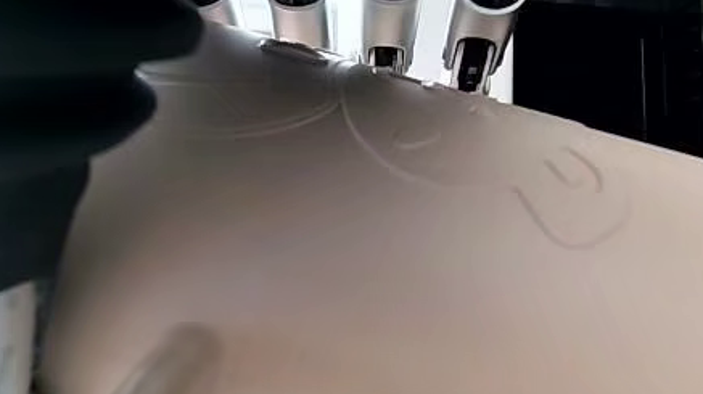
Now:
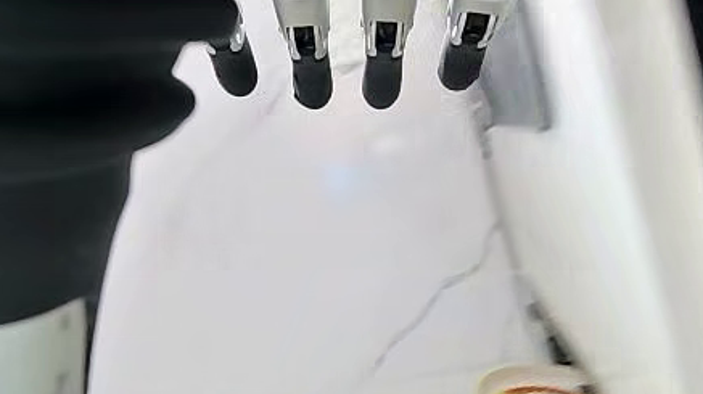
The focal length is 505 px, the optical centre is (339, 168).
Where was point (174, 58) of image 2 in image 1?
on the gripper
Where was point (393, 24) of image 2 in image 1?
on the gripper
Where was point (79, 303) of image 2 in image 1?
on the gripper
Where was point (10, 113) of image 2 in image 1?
on the gripper
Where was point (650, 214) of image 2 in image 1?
out of view
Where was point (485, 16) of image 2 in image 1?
on the gripper
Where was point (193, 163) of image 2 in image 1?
out of view
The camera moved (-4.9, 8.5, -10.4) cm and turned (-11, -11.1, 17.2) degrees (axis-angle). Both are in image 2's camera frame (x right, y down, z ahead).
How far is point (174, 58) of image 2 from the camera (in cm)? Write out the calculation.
Same point in image 1: it moves with the camera, so can't triangulate
Estimated depth ≈ 6.4 cm
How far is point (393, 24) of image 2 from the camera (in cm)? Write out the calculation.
Same point in image 1: it moves with the camera, so can't triangulate
Estimated depth ≈ 14.7 cm
